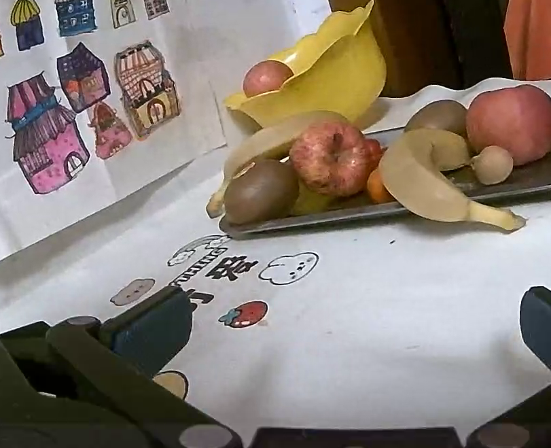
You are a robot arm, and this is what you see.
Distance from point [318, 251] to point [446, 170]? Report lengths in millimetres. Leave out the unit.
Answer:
124
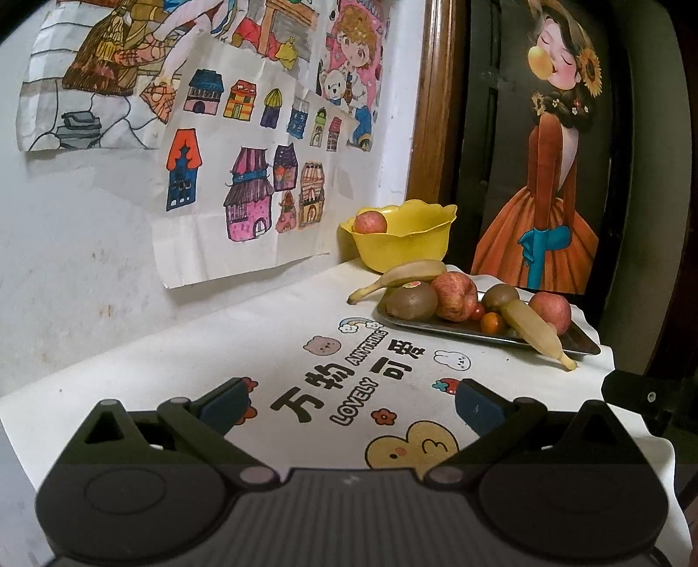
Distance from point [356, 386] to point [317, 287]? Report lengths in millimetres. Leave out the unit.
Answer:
240
